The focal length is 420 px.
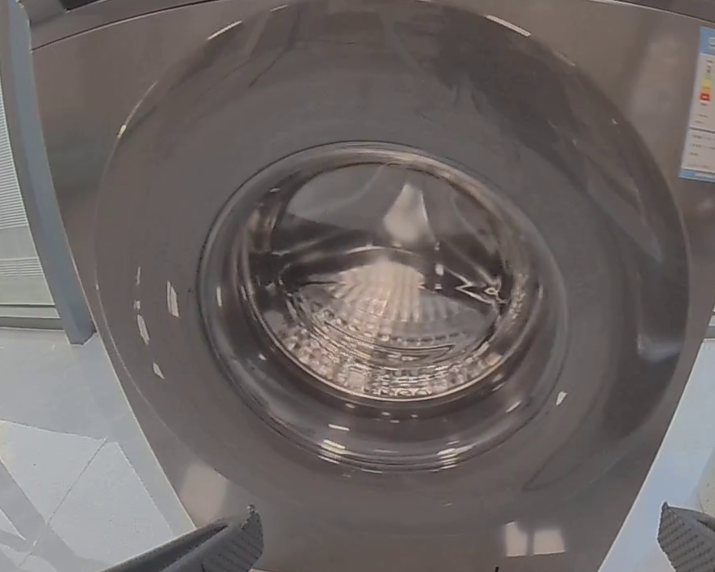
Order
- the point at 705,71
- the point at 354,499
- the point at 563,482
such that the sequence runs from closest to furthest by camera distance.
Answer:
the point at 705,71 → the point at 563,482 → the point at 354,499

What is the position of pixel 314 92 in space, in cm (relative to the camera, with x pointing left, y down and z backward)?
(3.3, -13.1, -28.0)

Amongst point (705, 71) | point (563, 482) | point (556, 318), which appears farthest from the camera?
point (563, 482)

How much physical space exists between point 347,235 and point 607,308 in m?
0.218

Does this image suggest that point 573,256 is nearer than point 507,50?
No

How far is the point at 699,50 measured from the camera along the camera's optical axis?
0.663ft

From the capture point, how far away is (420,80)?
26.2cm

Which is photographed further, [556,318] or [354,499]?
[354,499]

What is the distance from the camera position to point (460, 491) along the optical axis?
42.0 cm

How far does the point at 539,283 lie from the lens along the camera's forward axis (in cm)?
30.9

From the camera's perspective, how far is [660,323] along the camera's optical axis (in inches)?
11.56

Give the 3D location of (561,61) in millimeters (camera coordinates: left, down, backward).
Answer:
(-124, -147, -232)

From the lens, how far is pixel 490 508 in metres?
0.425

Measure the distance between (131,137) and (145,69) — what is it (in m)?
0.053

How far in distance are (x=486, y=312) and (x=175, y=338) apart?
0.275m

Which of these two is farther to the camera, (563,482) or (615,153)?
(563,482)

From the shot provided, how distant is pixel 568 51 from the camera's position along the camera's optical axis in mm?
228

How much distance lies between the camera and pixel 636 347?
1.013ft

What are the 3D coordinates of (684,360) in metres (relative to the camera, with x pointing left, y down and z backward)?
(-0.291, 0.067, -0.304)

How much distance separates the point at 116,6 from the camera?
26.9 cm

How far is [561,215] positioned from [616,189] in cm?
4.4

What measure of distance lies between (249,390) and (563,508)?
0.372 m

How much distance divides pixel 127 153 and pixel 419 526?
0.485m
